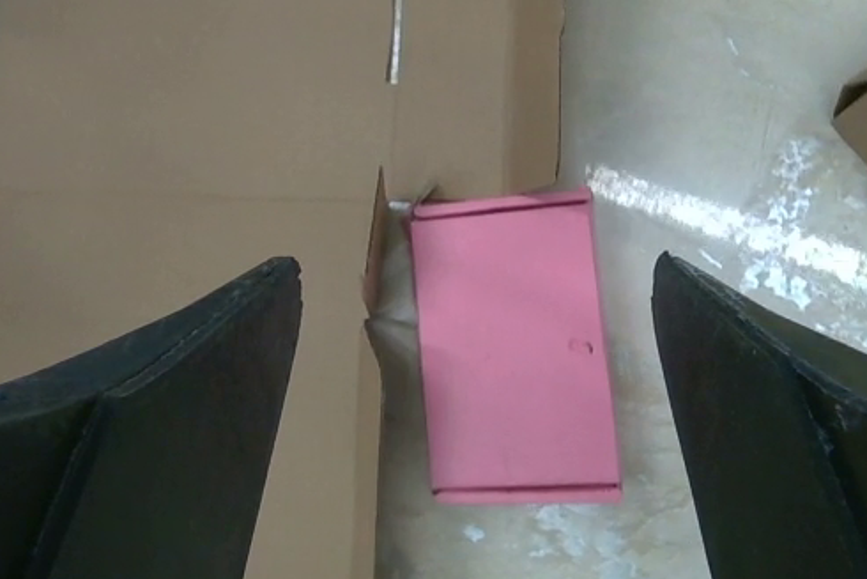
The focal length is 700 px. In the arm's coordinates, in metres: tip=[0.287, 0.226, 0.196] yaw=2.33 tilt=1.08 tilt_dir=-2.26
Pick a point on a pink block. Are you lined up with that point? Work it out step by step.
Pink block: pixel (510, 319)
Spot straight below the gripper: (556, 295)
Error right in the image: about -0.020 m
Error up in the image: about -0.010 m
Image right, in the arm's axes = (cos(yaw), sin(yaw)) = (cos(2.33), sin(2.33)) = (-0.688, 0.725)
Image up, in the arm's axes = (-sin(yaw), cos(yaw)) = (-0.725, -0.688)
Move = error right * image right + error up * image up = -0.020 * (-0.688, 0.725) + (-0.010) * (-0.725, -0.688) = (0.021, -0.008) m
Target = tip + move = (0.287, 0.226) + (0.021, -0.008) = (0.308, 0.218) m
Length of the move = sqrt(0.021^2 + (-0.008)^2) = 0.022 m
Lined up (within 0.02 m)? 0.022 >= 0.02, so no
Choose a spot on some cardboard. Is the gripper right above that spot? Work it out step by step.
Cardboard: pixel (144, 54)
Spot straight below the gripper: (556, 295)
Error right in the image: about -0.229 m
Error up in the image: about 0.135 m
Image right, in the arm's axes = (cos(yaw), sin(yaw)) = (cos(2.33), sin(2.33)) = (-0.688, 0.725)
Image up, in the arm's axes = (-sin(yaw), cos(yaw)) = (-0.725, -0.688)
Move = error right * image right + error up * image up = -0.229 * (-0.688, 0.725) + 0.135 * (-0.725, -0.688) = (0.060, -0.259) m
Target = tip + move = (0.287, 0.226) + (0.060, -0.259) = (0.347, -0.033) m
Length of the move = sqrt(0.060^2 + (-0.259)^2) = 0.266 m
Lined up (within 0.02 m)? 0.266 >= 0.02, so no
